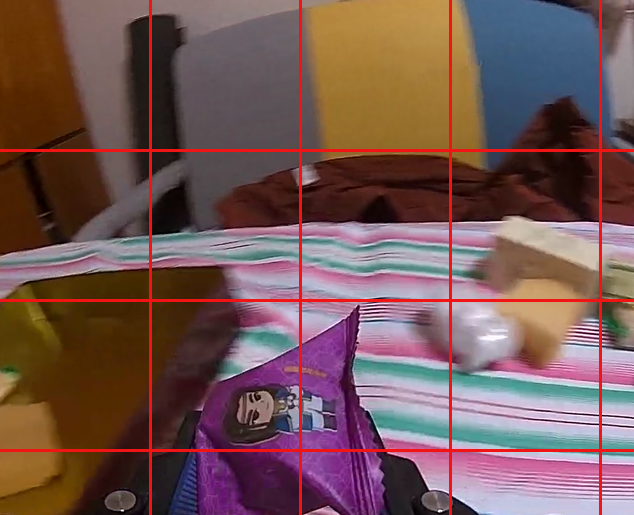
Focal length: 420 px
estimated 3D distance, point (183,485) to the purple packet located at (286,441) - 2.5cm.
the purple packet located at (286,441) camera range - 7.9cm.
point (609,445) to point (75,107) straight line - 160.5cm.
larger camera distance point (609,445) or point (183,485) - Point (609,445).
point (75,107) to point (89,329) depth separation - 87.2cm.
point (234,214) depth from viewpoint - 89.2cm.
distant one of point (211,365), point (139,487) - Point (211,365).
